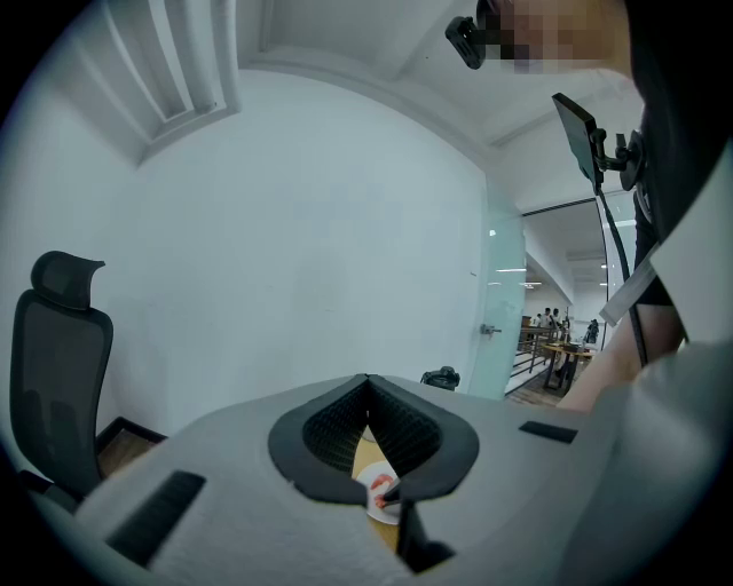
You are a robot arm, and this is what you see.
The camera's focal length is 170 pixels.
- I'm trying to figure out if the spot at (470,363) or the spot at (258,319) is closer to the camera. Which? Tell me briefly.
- The spot at (258,319) is closer to the camera.
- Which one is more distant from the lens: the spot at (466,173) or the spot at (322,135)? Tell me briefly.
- The spot at (466,173) is further.
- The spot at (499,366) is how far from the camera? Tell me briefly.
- It's 1299 mm away.
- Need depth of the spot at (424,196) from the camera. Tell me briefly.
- It's about 1022 mm away.
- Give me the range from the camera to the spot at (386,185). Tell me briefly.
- I'd say 919 mm.
